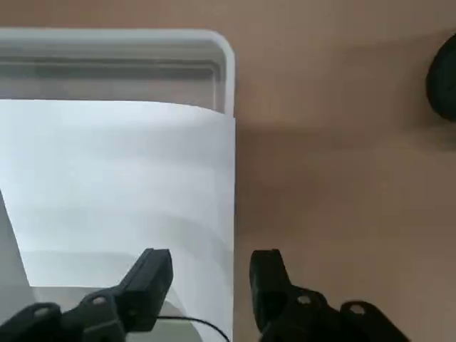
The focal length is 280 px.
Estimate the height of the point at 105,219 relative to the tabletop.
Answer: 0 mm
